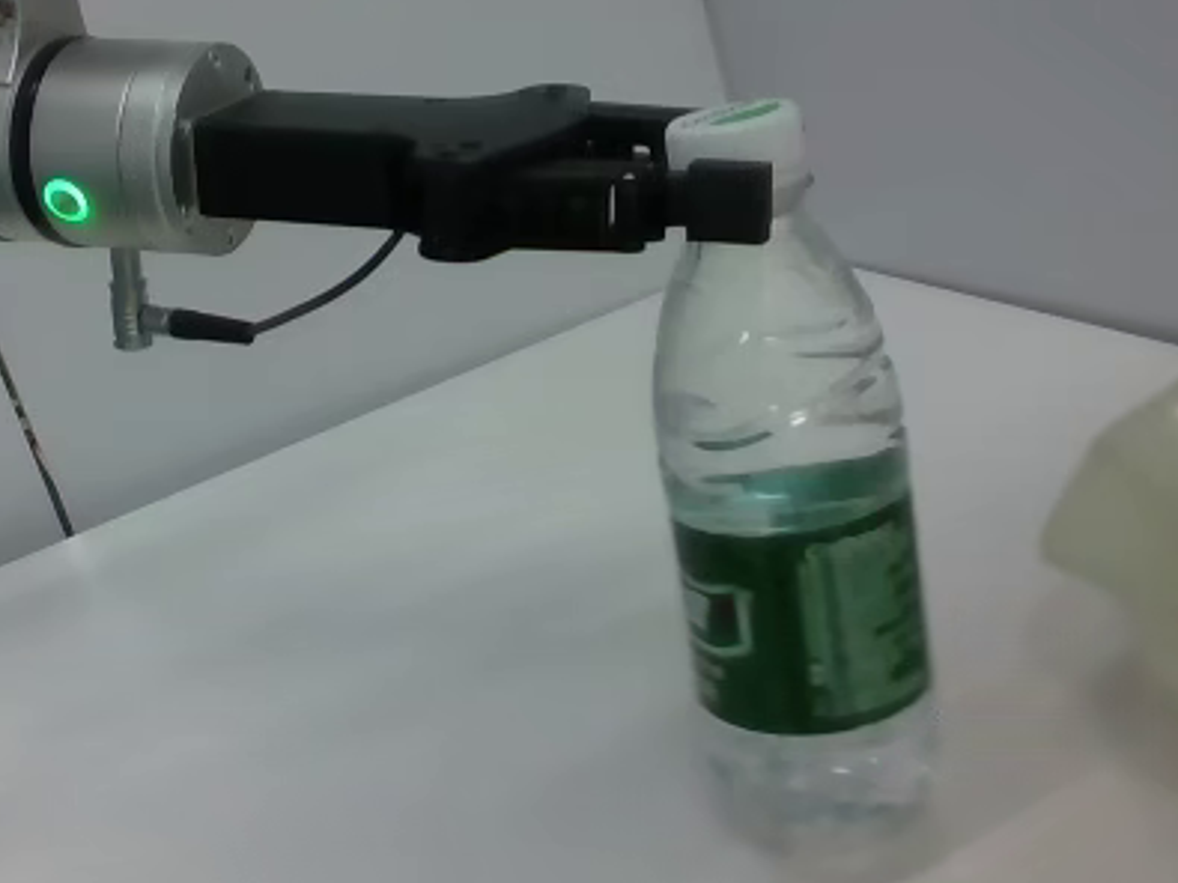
<question>the bottle, width
Answer in millimetres. Roughly is fine. Return JSON.</question>
<answer>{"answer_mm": 60}</answer>
<question>From end to end, how long is the bottle? Answer in millimetres. Roughly is fine. Return JSON.</question>
<answer>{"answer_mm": 196}</answer>
<question>How far away from the viewer does the bottle sit? Answer in millimetres. Roughly is fine. Return JSON.</question>
<answer>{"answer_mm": 426}</answer>
